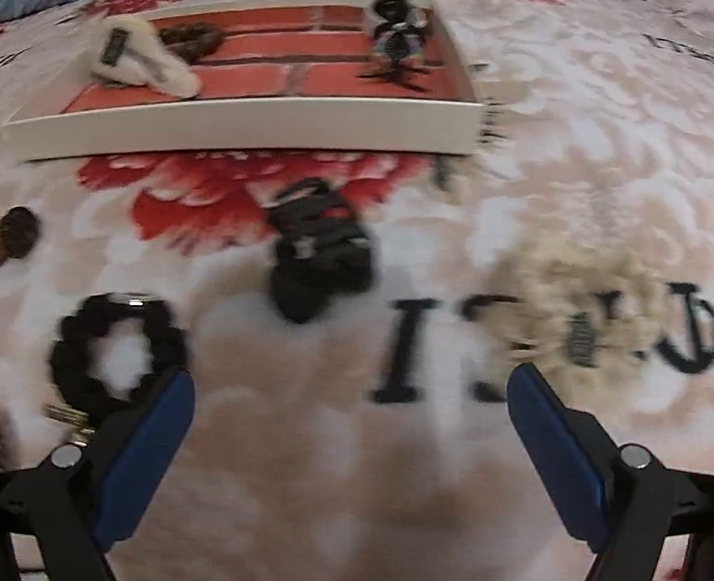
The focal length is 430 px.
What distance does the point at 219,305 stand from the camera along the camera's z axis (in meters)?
0.18

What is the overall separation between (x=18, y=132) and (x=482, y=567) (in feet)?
1.18

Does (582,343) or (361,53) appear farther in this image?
(361,53)

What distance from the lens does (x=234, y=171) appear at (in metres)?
0.24

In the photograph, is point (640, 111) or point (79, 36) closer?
point (640, 111)

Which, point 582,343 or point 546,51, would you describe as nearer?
point 582,343

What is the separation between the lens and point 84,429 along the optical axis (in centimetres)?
12.5

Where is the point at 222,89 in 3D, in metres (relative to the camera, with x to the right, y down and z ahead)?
(-0.103, -0.151, 0.293)

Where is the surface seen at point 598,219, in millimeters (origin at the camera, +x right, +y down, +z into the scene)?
(131, -35, 207)

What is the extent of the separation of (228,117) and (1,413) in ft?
0.65

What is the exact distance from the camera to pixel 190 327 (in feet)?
0.56

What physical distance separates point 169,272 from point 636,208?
24.9 cm

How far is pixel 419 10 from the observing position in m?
0.37

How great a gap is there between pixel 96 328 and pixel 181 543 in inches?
3.69

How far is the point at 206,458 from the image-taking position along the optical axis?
13.5 cm

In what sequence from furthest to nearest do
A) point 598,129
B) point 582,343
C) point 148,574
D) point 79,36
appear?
point 79,36
point 598,129
point 582,343
point 148,574

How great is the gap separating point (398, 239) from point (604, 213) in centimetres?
11.8

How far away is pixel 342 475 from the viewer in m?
0.13

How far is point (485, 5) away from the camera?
41.5 centimetres

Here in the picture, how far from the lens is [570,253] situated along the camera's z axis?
0.17 meters

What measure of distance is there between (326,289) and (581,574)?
13.9 cm

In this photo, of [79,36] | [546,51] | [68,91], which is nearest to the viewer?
[68,91]

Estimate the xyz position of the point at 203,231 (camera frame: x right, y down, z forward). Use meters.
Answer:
(-0.076, -0.028, 0.205)
